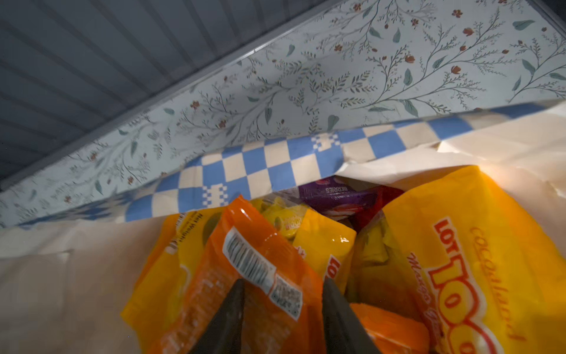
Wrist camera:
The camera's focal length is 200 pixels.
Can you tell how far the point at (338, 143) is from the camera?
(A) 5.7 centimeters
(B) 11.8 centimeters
(B) 11.8 centimeters

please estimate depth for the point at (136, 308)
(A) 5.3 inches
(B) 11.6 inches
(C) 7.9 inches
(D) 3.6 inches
(A) 5.3 inches

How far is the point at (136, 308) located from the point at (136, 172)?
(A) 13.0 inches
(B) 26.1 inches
(A) 13.0 inches

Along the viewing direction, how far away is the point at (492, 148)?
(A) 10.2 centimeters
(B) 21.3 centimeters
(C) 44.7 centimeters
(A) 10.2 centimeters

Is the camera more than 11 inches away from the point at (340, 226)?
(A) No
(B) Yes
(A) No

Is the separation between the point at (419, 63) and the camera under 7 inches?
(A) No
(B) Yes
(A) No

